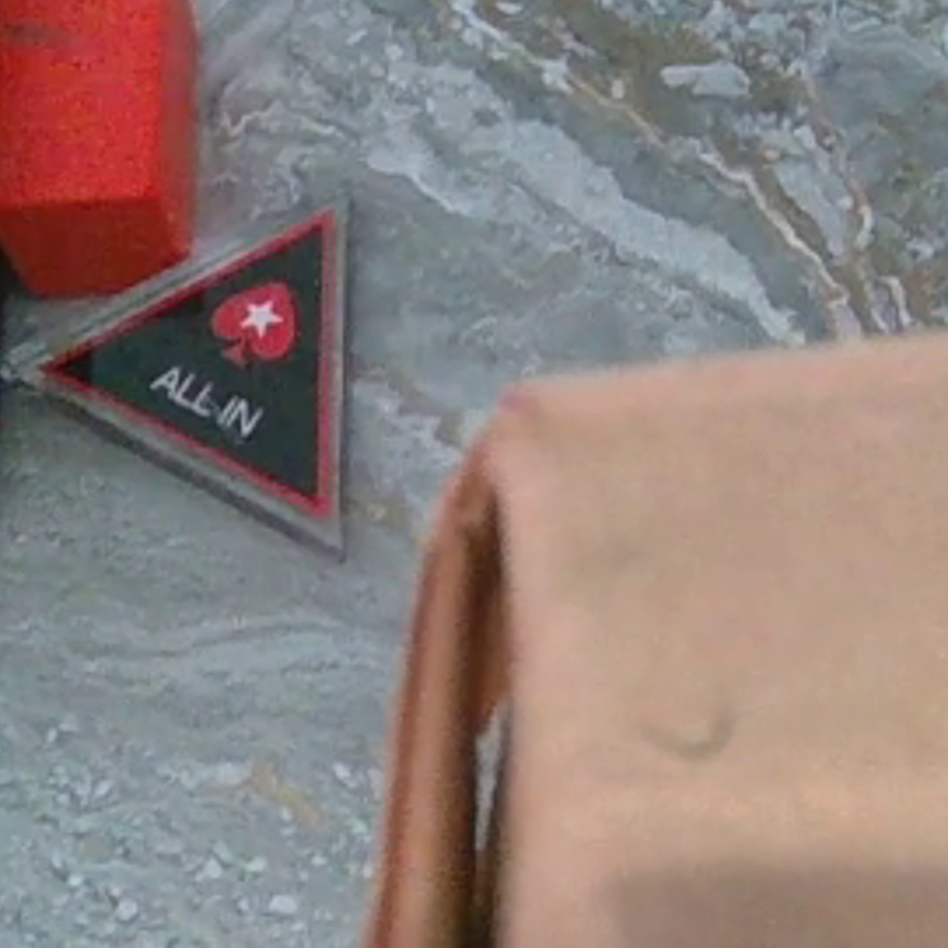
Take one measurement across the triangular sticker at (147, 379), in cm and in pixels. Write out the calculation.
Actual span ~ 5.6 cm
Opposite edges: (15, 379), (341, 379)
Span in pixels = 341 - 15 = 326 px
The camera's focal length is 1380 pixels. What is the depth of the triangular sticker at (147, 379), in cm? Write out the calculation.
Distance = focal length * actual span / span in pixels = 1380 * 5.6 / 326 = 23.7 cm
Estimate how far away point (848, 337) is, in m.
0.241
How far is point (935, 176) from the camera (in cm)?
25.1
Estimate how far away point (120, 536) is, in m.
0.235
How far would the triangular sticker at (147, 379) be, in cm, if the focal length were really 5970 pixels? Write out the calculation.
Distance = focal length * actual span / span in pixels = 5970 * 5.6 / 326 = 102.6 cm
